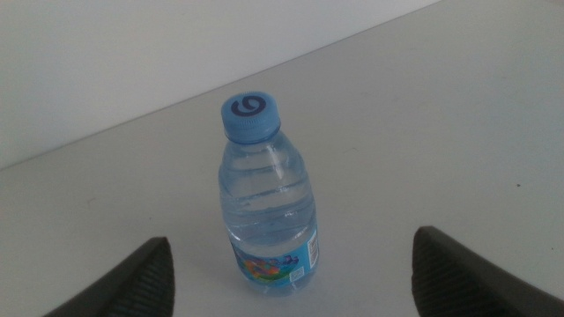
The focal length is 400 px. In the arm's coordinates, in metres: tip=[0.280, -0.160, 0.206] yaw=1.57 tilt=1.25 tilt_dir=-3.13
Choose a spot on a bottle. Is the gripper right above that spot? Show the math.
Bottle: pixel (269, 202)
Going straight down, the gripper lands: below the picture
Offset right in the picture ≈ -0.017 m
Offset up in the picture ≈ 0.104 m
Picture right, in the arm's axes = (cos(yaw), sin(yaw)) = (cos(1.57), sin(1.57)) = (0.001, 1.000)
Picture up, in the arm's axes = (-sin(yaw), cos(yaw)) = (-1.000, 0.001)
Move = offset right × picture right + offset up × picture up = -0.017 × (0.001, 1.000) + 0.104 × (-1.000, 0.001) = (-0.104, -0.017) m
Target = tip + move = (0.280, -0.160) + (-0.104, -0.017) = (0.176, -0.177) m
Length of the move = √((-0.104)² + (-0.017)²) = 0.105 m
Lined up (within 0.02 m)? 0.105 ≥ 0.02, so no
